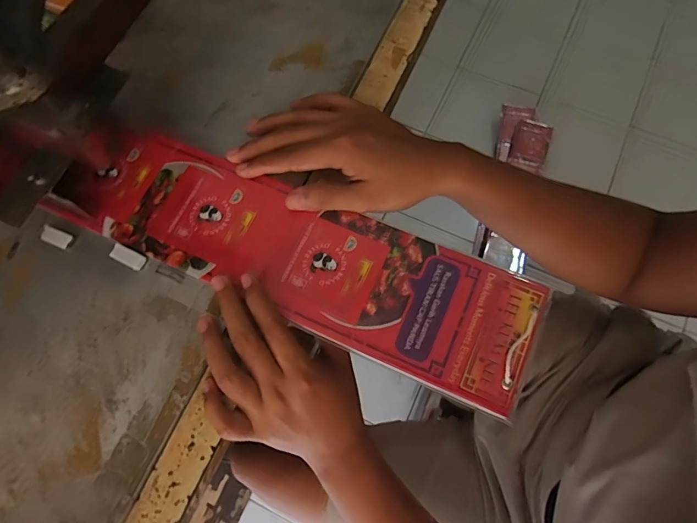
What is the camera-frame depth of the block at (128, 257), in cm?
35.0
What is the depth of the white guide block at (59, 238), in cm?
35.6
